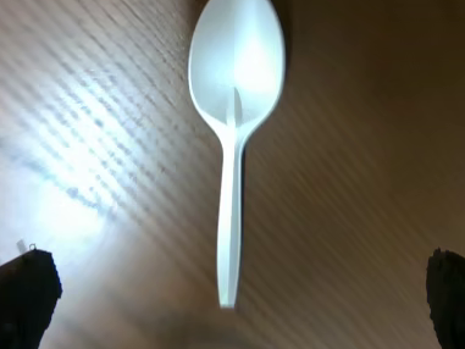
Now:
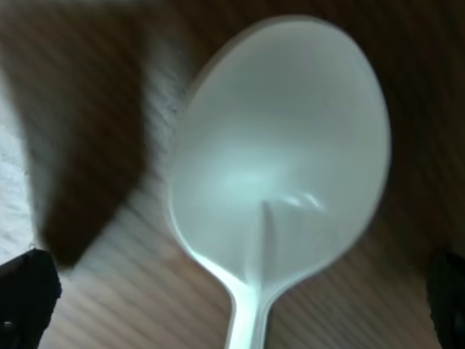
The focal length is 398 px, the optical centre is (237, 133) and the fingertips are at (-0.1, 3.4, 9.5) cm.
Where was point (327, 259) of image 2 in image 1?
[266, 112]
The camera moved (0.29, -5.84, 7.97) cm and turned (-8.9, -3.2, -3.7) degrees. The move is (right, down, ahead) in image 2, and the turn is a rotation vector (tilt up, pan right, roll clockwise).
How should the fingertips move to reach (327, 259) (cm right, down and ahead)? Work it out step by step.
Same point in image 1: (266, 112)
Lens distortion: small
Corrected for the turn = (266, 112) rotated by (8.9, 3.2, 3.7) degrees = (293, 51)
Disparity in y = 51 − 259 = -208 px
Pixels from centre = 51 − 133 = -82 px
Depth = (focal length × move down − pixels from centre × move ahead) ÷ disparity = (398 × (-5.84) − (-82) × 7.97) ÷ (-208) = (-2324.32 − (-653.54)) ÷ (-208) = -1670.78 ÷ (-208) = 8.0 cm
Right of the camera = (x − centre x) × depth ÷ focal length = (327 − 237) × 8.0 ÷ 398 = 1.8 cm
Down from the camera = (y − centre y) × depth ÷ focal length = (259 − 133) × 8.0 ÷ 398 = 2.5 cm
Offset = (right, down, depth) − fingertips = (1.8, 2.5, 8.0) − (-0.1, 3.4, 9.5) = (1.9, -0.9, -1.5) cm
Would the fingertips close on that exact spot? maybe
